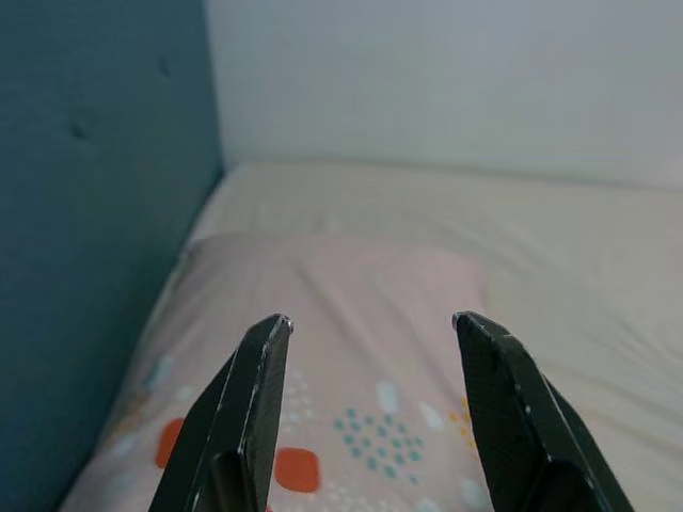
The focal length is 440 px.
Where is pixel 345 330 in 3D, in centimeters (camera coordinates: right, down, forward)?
(-0.1, 6.5, 37.4)

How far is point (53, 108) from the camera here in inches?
13.15

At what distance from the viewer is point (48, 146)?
33.1cm

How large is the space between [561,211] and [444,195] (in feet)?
0.712

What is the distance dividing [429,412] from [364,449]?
63 mm

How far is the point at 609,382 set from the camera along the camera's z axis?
504mm

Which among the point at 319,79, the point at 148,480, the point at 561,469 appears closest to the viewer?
the point at 561,469

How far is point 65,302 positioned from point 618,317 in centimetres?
64.8

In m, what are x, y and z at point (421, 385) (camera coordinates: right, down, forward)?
(0.059, 0.103, 0.342)

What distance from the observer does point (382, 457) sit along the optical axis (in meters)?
0.286

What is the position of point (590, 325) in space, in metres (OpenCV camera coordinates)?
(0.323, 0.095, 0.576)

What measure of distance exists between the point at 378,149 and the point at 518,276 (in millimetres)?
371

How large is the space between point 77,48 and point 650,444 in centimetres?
64.7

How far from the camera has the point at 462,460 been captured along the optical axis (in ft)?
0.990

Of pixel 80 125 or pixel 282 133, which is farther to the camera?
pixel 282 133

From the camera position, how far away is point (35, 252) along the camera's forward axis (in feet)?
1.065

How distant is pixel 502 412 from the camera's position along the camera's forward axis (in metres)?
0.083

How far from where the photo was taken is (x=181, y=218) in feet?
2.057

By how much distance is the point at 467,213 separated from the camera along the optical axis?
777mm

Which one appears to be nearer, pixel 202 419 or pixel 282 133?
pixel 202 419

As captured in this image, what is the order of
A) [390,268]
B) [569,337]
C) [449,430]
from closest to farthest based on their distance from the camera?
1. [449,430]
2. [390,268]
3. [569,337]

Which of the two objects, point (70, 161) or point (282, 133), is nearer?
point (70, 161)

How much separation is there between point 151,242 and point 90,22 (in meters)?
0.237
